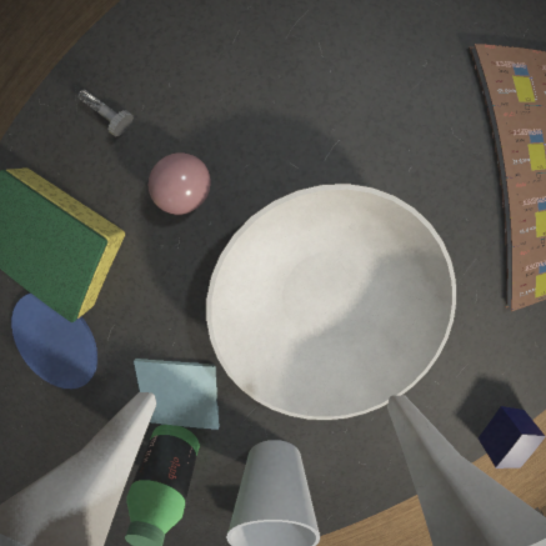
Input: Robot, how far are your fingertips from the cup at (274, 500)? Answer in a sentence.
Output: The gap is 16.7cm.
Input: Say the move that gets the fingers lined up with the bottle at (160, 486). Answer in a sentence.
Output: You'd go 8.8cm left and 14.9cm down.
Input: Which way to the sponge at (49, 241) from the tool tip, left or right? Answer in a sentence.
Output: The answer is left.
Input: How far in the gripper's pointing direction does the ball at (179, 183) lie beyond the fingertips? Tell me briefly.
Output: Looks like 9.9cm.
Input: Along the direction of approach, how far does the coaster at (54, 344) lie ahead of the tips? Tell me briefly.
Output: 13.8cm from the fingertips.
Input: how to center the jaws on the bolt at (116, 120)? left or right, up or down, how much
Answer in a sentence.
Output: Correction is 10.3cm left and 12.0cm up.
